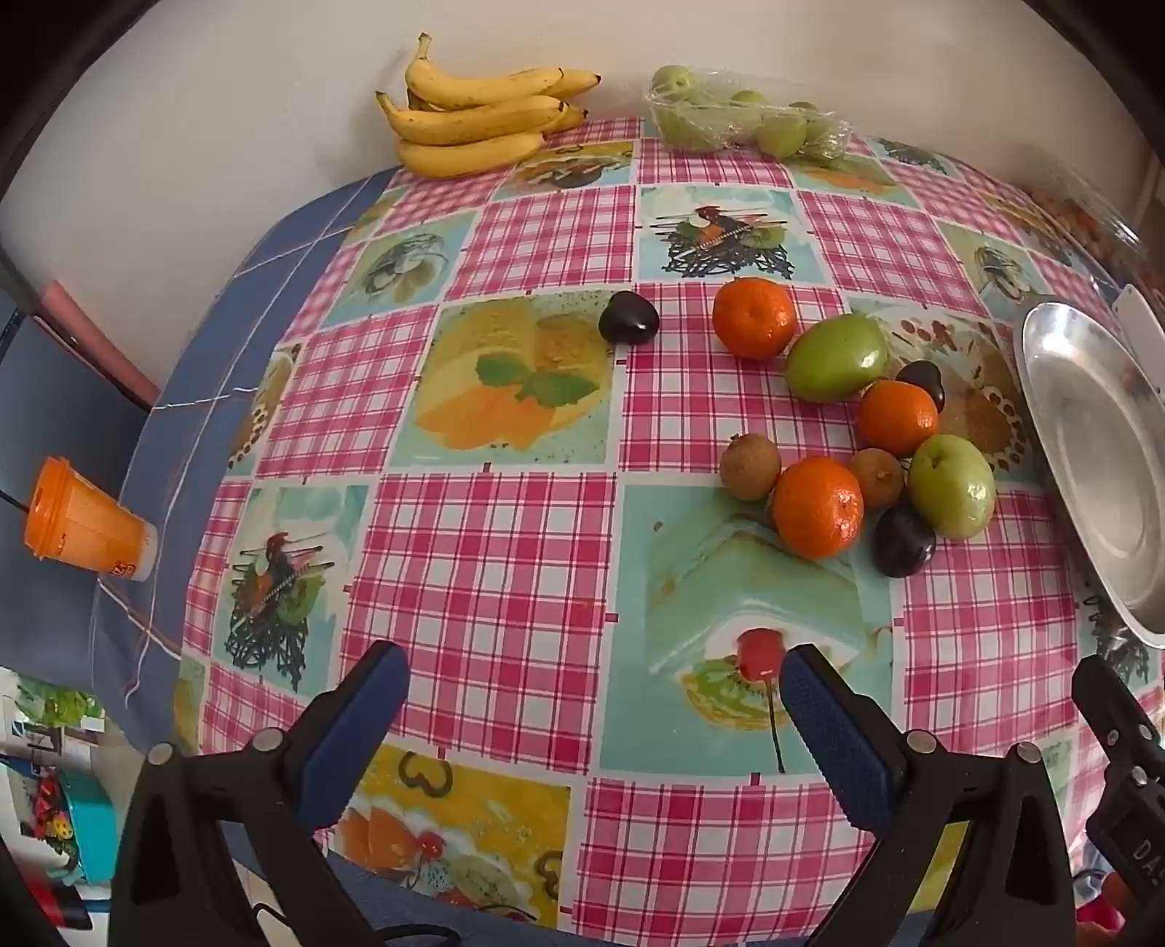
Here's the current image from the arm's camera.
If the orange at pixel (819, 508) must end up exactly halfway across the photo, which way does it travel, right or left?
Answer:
left
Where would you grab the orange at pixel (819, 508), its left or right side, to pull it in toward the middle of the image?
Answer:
left
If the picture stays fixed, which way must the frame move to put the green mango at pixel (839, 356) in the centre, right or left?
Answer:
right
